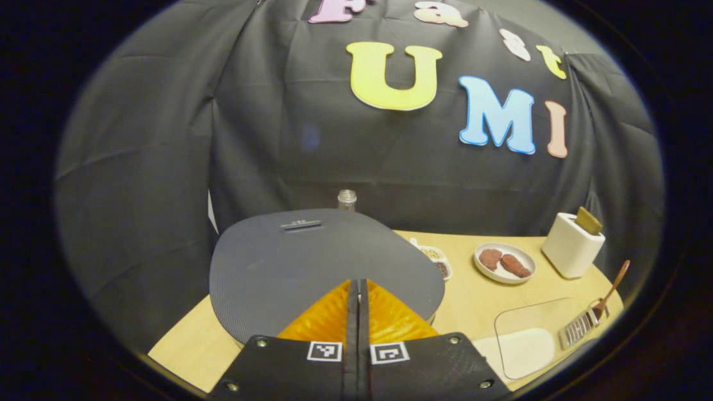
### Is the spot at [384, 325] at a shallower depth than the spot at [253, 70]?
Yes.

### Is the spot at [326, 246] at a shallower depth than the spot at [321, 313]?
No.

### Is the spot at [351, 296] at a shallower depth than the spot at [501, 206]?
Yes.

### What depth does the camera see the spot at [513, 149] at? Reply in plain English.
About 597mm from the camera.

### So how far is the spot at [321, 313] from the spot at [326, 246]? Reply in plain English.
~118mm

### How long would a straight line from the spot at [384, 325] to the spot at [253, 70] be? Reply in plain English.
approx 914mm

